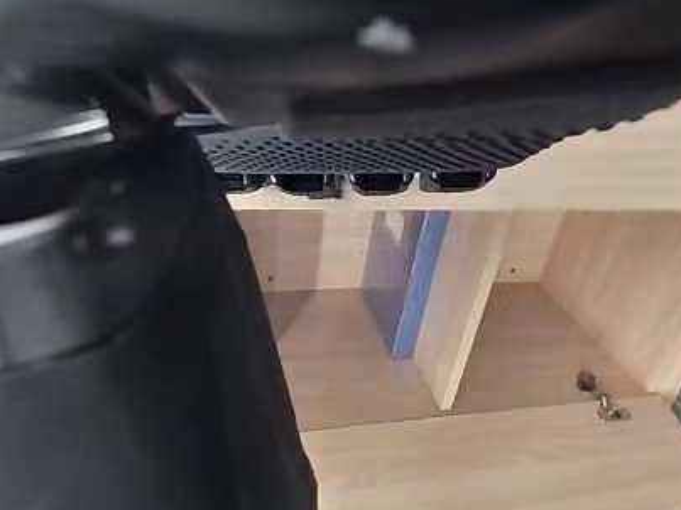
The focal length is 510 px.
Q1. distance camera point x=26, y=446
A1. 0.045 metres.

Q2. Let me check the distance from point x=12, y=135 to point x=232, y=306.
A2. 0.029 metres.

Q3. What depth does the camera see point x=70, y=387 at?
A3. 0.045 metres.

Q4. How far apart are point x=237, y=61 and point x=70, y=387 in real space, point to point?
A4. 0.036 metres.

Q5. Work out how far point x=151, y=46 is from the camera's viewpoint.
A5. 0.051 metres.

Q6. Along the viewing direction, how far away is point x=232, y=306?
A6. 0.061 metres.

Q7. So how far is point x=31, y=500 from point x=26, y=446?
A7. 0.006 metres.

